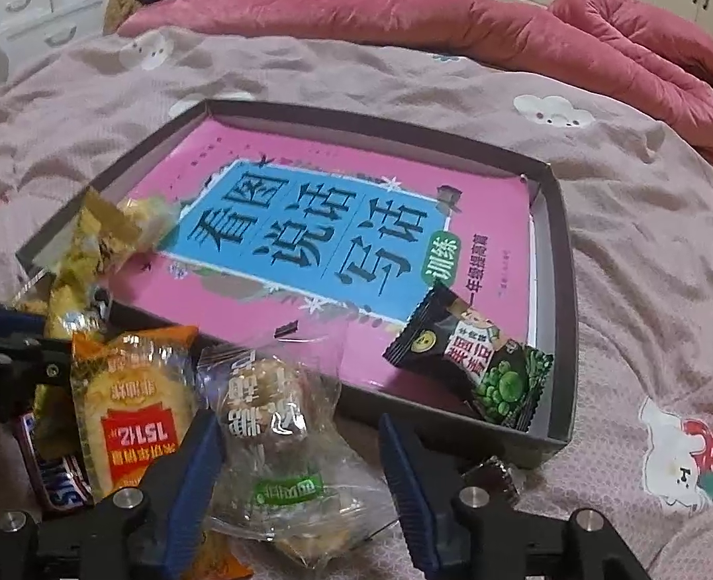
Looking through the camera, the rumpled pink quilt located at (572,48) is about 21.1 in away.
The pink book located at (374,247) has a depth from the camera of 9.5 in.
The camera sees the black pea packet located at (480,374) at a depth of 6.2 in.
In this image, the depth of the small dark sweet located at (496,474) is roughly 5.3 in.
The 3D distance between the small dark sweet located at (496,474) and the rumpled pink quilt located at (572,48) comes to 27.8 in.
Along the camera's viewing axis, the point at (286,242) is 9.4 in out.
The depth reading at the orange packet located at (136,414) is 4.5 in.
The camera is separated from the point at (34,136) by 12.8 in.
